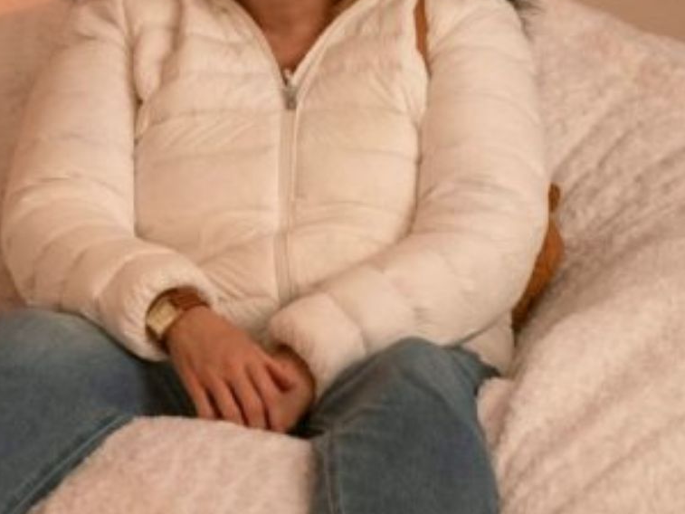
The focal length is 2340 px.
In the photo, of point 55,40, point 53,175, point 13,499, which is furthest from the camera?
point 55,40

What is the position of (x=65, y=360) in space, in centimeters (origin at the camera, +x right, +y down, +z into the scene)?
(-24, 9, 199)

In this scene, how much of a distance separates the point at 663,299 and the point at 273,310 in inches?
14.1

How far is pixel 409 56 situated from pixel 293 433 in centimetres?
41

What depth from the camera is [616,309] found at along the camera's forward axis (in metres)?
2.10

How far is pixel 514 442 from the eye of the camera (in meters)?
1.96

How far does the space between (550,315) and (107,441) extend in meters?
0.54

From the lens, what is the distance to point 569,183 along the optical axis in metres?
2.52

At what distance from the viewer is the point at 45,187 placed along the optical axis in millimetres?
2227

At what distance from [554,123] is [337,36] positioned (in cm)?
36

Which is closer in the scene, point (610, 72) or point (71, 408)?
point (71, 408)

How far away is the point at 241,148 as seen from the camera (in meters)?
2.26

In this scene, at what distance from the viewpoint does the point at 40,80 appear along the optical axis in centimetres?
238

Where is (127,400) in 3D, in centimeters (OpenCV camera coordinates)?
(-19, 13, 204)

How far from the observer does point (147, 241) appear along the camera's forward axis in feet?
7.31

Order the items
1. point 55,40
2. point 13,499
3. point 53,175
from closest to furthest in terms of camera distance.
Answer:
point 13,499, point 53,175, point 55,40

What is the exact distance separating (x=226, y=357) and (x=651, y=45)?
0.85m

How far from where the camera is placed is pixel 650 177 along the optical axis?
2461 mm

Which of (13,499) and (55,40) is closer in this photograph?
(13,499)

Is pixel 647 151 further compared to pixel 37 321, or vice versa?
pixel 647 151

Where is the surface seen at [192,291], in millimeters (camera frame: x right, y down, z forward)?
(-134, 31, 2097)

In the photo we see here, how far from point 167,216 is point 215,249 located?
2.6 inches

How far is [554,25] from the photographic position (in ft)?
8.77
